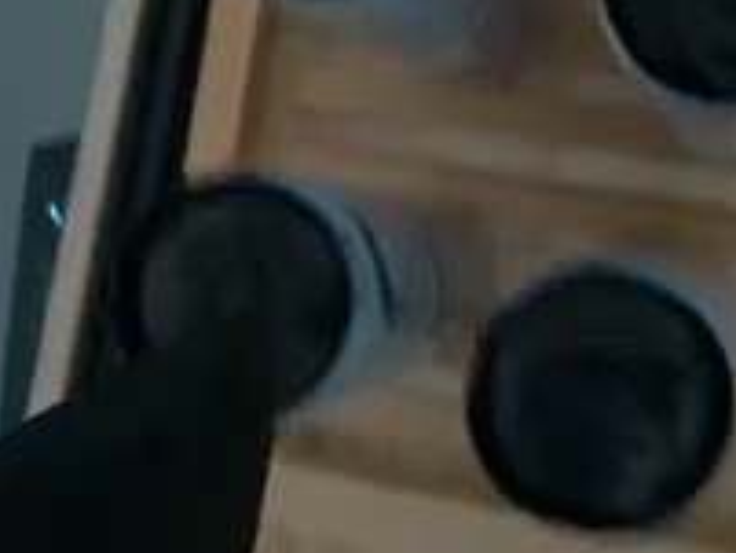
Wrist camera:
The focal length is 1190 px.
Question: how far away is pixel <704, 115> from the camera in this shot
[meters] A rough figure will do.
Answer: 0.23 m

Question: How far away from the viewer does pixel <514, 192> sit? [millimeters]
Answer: 397 mm

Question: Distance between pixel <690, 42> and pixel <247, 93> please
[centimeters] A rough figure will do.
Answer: 21 cm

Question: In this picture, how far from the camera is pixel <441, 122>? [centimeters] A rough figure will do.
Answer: 40 cm

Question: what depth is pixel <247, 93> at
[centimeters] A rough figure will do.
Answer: 41 cm

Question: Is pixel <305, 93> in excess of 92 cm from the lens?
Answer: nope

